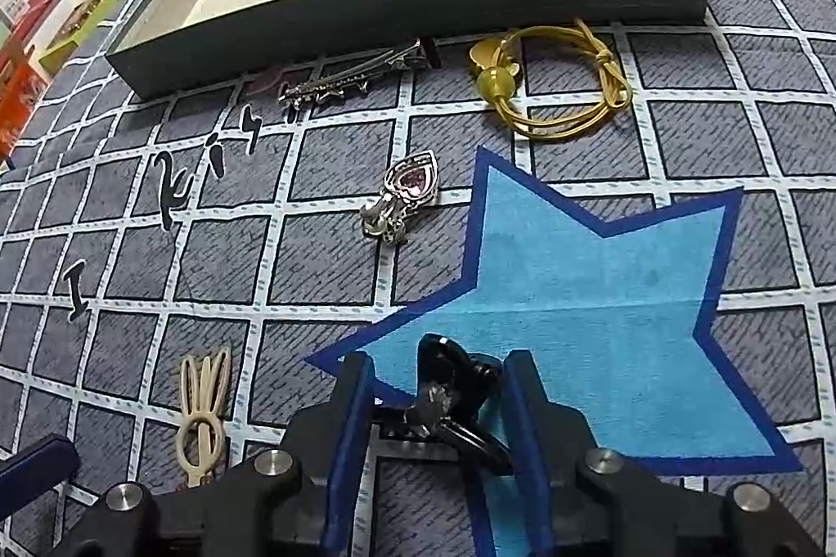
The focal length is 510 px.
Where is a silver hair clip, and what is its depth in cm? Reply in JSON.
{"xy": [409, 187], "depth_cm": 16.3}
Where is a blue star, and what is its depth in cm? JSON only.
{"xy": [609, 305], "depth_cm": 13.3}
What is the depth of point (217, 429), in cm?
13.8
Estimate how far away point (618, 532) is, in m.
0.062
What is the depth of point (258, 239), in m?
0.171
